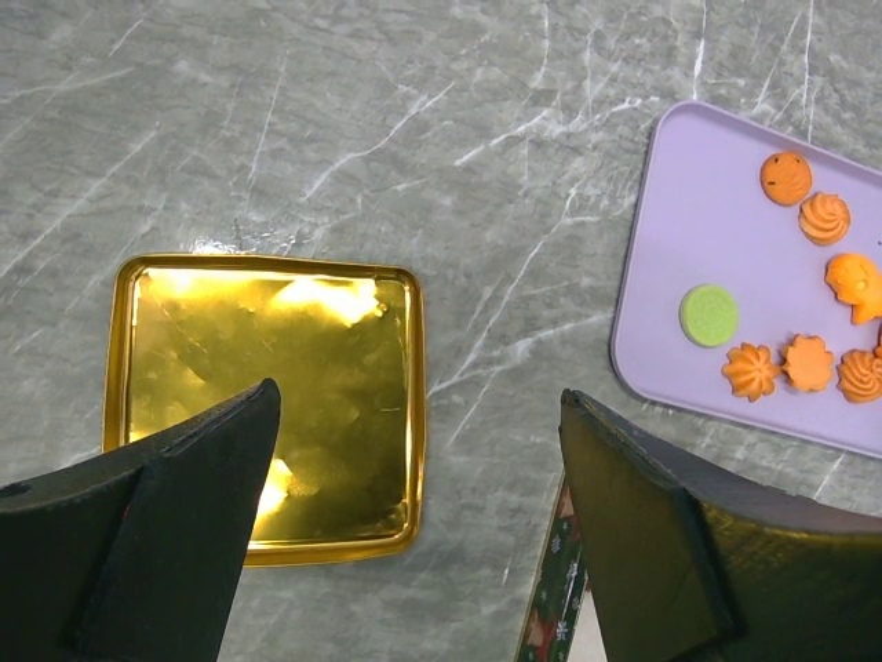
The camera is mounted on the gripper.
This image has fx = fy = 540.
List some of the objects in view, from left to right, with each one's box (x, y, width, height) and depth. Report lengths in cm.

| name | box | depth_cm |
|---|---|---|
| gold square tray | [103, 255, 323, 310] | 33.4 |
| green patterned box | [515, 479, 73, 183] | 32.2 |
| purple tray | [612, 102, 270, 356] | 39.8 |
| green round cookie | [679, 284, 60, 64] | 38.4 |
| orange cookie | [722, 342, 59, 61] | 38.6 |
| orange cookie | [761, 152, 52, 53] | 40.9 |
| orange cookie | [783, 335, 51, 57] | 39.2 |
| orange cookie | [799, 192, 51, 53] | 40.9 |
| orange cookie | [825, 254, 57, 70] | 40.8 |
| orange cookie | [838, 350, 44, 54] | 40.6 |

